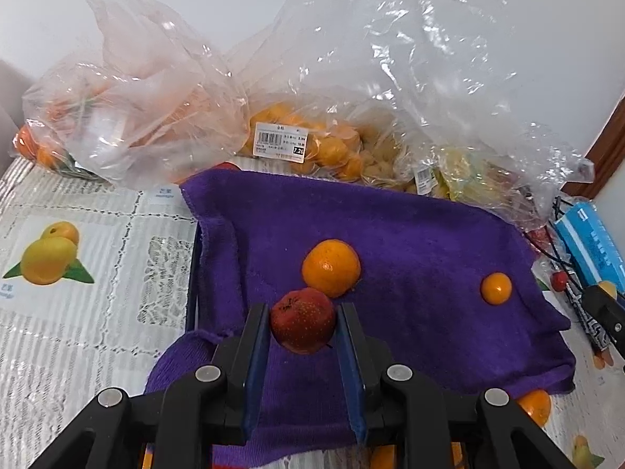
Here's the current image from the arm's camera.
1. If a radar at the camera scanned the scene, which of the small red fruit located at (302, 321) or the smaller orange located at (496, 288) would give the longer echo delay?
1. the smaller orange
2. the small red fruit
1
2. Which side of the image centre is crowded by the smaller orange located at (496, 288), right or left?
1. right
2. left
1
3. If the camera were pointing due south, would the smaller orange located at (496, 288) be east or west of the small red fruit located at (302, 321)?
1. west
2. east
1
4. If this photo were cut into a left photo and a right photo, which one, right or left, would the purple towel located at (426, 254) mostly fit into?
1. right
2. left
1
